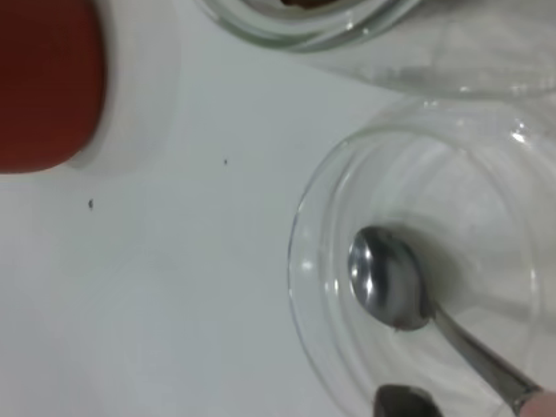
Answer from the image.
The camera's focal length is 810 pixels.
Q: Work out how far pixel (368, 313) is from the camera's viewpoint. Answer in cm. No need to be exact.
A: Roughly 21cm.
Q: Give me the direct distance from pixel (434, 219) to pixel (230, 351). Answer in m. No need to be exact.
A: Roughly 0.10m.
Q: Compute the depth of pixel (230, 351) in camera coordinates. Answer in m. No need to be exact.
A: The camera is 0.28m from pixel (230, 351).
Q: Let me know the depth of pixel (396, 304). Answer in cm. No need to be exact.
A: 21cm.
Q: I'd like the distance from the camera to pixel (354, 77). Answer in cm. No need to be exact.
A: 23cm or so.
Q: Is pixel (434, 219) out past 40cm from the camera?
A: No
